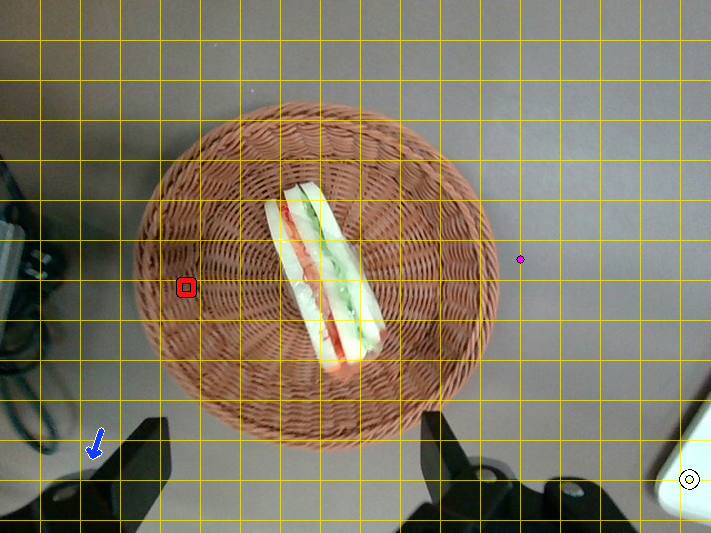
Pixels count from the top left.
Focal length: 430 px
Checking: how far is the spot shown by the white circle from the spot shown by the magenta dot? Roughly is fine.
about 31 cm
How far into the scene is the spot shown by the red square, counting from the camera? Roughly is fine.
about 38 cm
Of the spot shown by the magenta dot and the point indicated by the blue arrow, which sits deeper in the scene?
the point indicated by the blue arrow
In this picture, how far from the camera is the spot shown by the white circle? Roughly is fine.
about 45 cm
